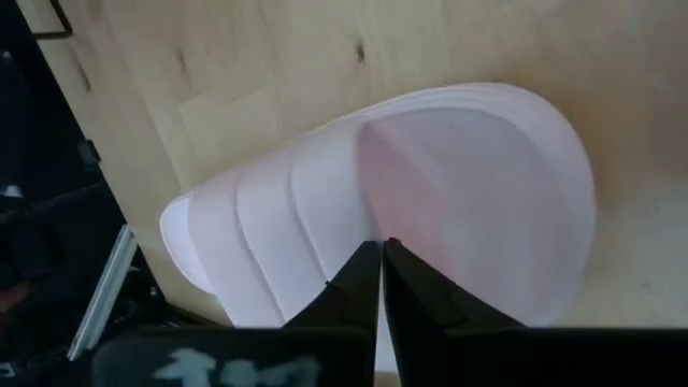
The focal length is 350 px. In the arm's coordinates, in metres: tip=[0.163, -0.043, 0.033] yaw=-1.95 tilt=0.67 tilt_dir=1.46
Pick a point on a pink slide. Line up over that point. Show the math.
Pink slide: at (447, 170)
Spot straight below the gripper: (412, 224)
Offset right in the image ≈ 0.006 m
Offset up in the image ≈ 0.018 m
Image right, in the arm's axes = (cos(yaw), sin(yaw)) = (cos(-1.95), sin(-1.95)) = (-0.370, -0.929)
Image up, in the arm's axes = (-sin(yaw), cos(yaw)) = (0.929, -0.370)
Move = offset right × image right + offset up × image up = 0.006 × (-0.370, -0.929) + 0.018 × (0.929, -0.370) = (0.015, -0.012) m
Goal = tip + move = (0.163, -0.043) + (0.015, -0.012) = (0.178, -0.055) m
Length of the move = √(0.015² + (-0.012)²) = 0.019 m
Lined up before the move (within 0.02 m)? 0.019 < 0.02, so yes
